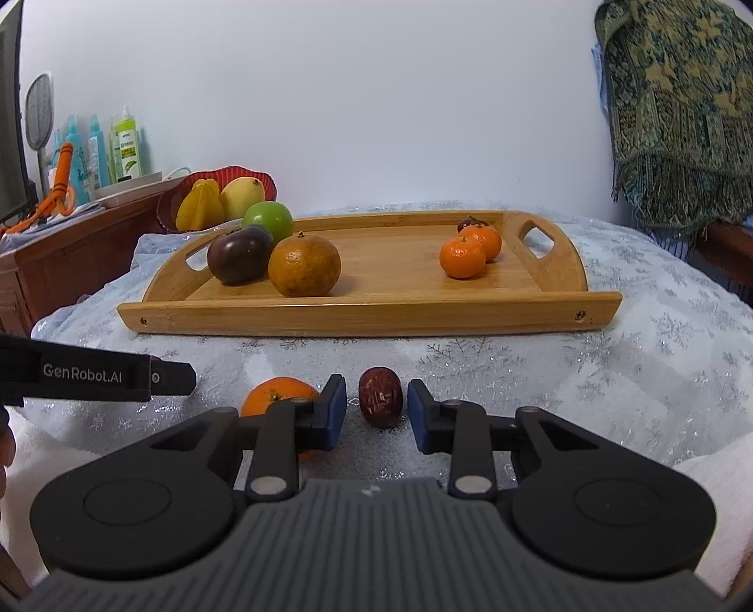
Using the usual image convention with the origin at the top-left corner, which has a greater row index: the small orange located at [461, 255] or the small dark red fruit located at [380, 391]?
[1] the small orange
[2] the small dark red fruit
2
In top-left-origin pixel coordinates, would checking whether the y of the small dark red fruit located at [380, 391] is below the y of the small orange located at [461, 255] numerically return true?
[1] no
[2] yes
1
